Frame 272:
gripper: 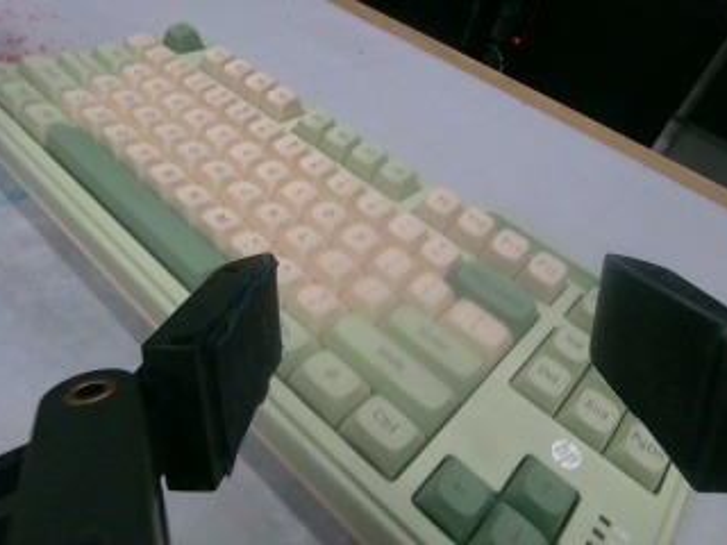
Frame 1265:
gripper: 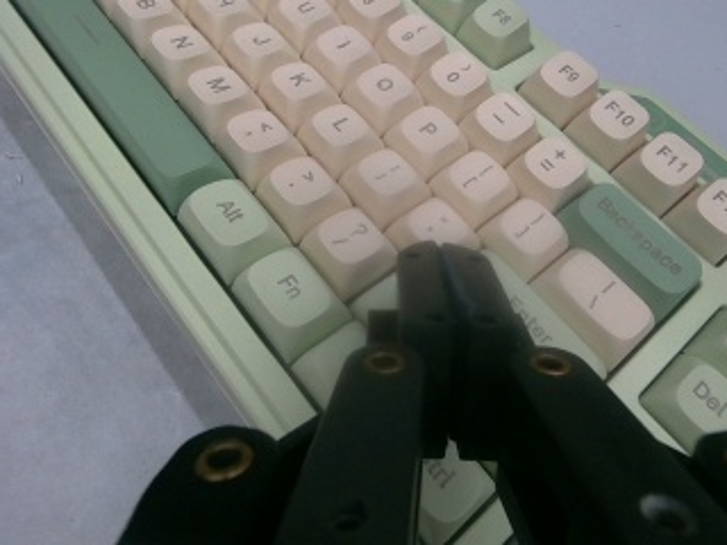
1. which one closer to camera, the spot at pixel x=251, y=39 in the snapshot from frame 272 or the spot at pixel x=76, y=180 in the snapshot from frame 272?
When the spot at pixel x=251, y=39 in the snapshot from frame 272 and the spot at pixel x=76, y=180 in the snapshot from frame 272 are compared by distance to the camera, the closer is the spot at pixel x=76, y=180 in the snapshot from frame 272.
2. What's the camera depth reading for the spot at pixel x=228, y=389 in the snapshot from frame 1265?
The spot at pixel x=228, y=389 in the snapshot from frame 1265 sits 0.109 m from the camera.
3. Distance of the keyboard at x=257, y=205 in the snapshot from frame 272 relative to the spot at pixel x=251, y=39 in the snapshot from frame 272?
The distance of the spot at pixel x=251, y=39 in the snapshot from frame 272 from the keyboard at x=257, y=205 in the snapshot from frame 272 is about 0.271 m.
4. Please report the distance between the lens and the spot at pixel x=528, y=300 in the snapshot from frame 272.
Relative to the camera, the spot at pixel x=528, y=300 in the snapshot from frame 272 sits at a depth of 0.193 m.
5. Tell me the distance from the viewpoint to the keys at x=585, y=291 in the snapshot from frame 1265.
The camera is separated from the keys at x=585, y=291 in the snapshot from frame 1265 by 0.112 m.
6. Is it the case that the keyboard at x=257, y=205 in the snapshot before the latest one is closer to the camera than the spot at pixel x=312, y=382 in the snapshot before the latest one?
no
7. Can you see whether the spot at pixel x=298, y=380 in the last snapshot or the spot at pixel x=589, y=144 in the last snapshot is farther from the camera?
Between the spot at pixel x=298, y=380 in the last snapshot and the spot at pixel x=589, y=144 in the last snapshot, the one lying at greater depth is the spot at pixel x=589, y=144 in the last snapshot.
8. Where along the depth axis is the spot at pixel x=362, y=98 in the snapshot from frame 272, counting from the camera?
In camera coordinates, the spot at pixel x=362, y=98 in the snapshot from frame 272 has a depth of 0.383 m.
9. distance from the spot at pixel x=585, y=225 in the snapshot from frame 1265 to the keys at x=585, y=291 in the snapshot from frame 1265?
The estimated distance from the keys at x=585, y=291 in the snapshot from frame 1265 to the spot at pixel x=585, y=225 in the snapshot from frame 1265 is 0.019 m.
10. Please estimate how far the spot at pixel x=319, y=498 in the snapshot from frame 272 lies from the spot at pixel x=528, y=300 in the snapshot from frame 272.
The straight-line distance between the spot at pixel x=319, y=498 in the snapshot from frame 272 and the spot at pixel x=528, y=300 in the snapshot from frame 272 is 0.107 m.
